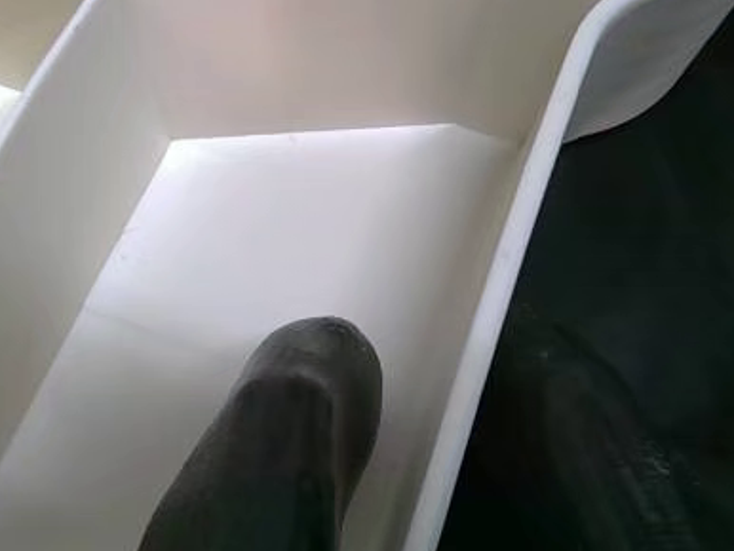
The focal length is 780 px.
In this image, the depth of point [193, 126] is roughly 13.5 centimeters.
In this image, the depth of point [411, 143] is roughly 13.2 centimeters.
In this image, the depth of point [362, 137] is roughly 13.3 centimeters.
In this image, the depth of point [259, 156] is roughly 13.4 centimeters.
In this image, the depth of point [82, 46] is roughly 10.8 centimeters.
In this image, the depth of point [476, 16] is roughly 11.0 centimeters.
